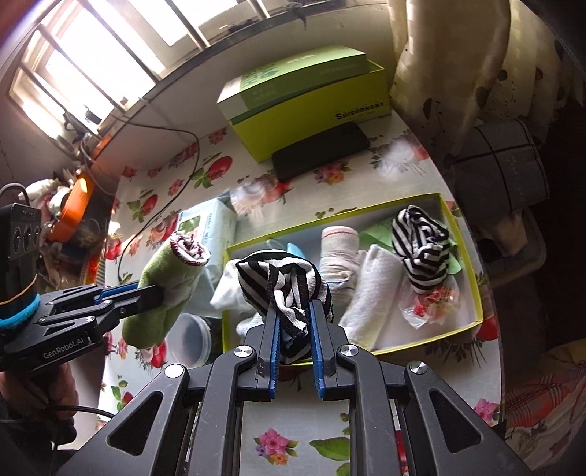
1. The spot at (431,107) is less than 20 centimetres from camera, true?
No.
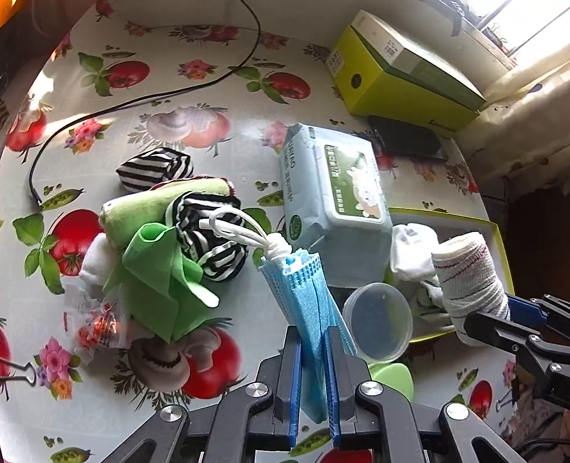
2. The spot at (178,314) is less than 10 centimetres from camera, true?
No.
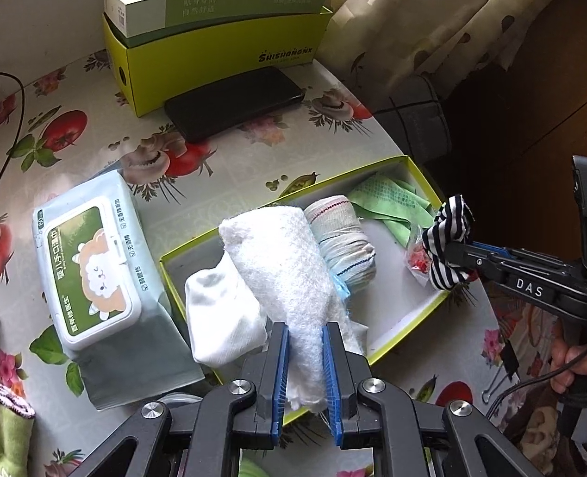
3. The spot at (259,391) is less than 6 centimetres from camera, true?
No.
